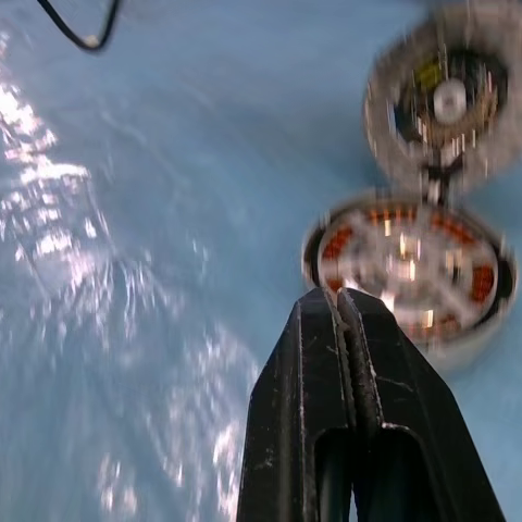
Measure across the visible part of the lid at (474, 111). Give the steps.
Actual span ≈ 7.8 cm
Edges: (414, 30), (512, 163)
Apparent span = sqrt((512 - 414)^2 + (163 - 30)^2) = 165 px
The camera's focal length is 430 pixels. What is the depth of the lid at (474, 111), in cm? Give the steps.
Depth = focal length * actual span / apparent span = 430 * 7.8 / 165 = 20.3 cm
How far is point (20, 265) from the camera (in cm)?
24.3
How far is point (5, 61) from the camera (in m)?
0.422
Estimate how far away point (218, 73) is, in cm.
36.3
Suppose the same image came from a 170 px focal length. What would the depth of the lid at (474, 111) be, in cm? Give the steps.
Depth = focal length * actual span / apparent span = 170 * 7.8 / 165 = 8.0 cm
